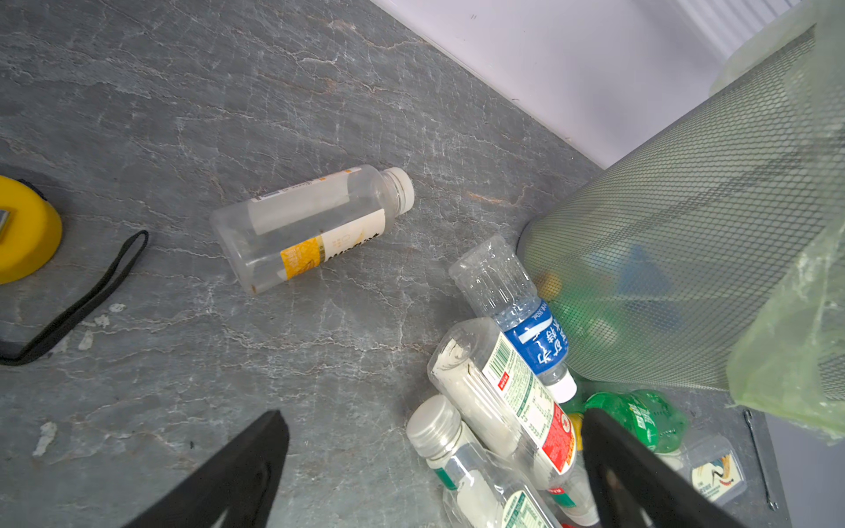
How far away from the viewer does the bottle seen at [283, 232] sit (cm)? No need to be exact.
20 cm.
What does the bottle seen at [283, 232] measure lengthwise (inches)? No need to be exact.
6 in.
